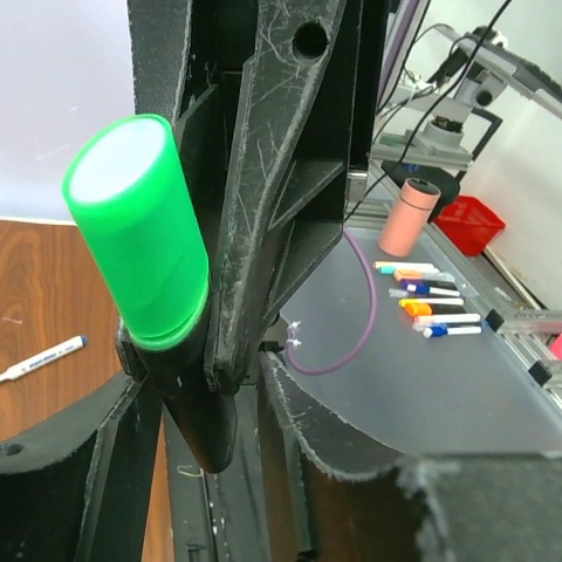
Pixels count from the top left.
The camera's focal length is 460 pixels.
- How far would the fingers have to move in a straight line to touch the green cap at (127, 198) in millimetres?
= 89
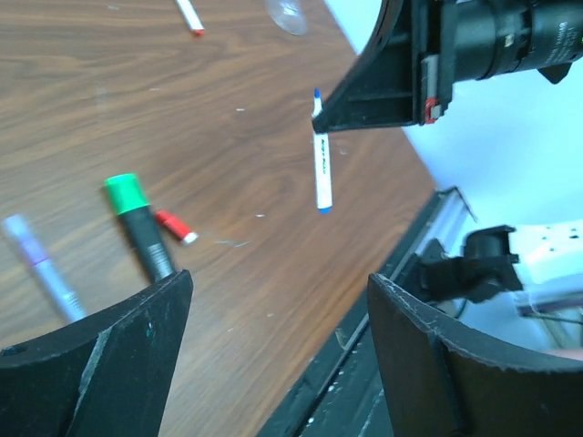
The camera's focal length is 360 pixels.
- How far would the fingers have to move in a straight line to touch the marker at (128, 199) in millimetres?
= 208
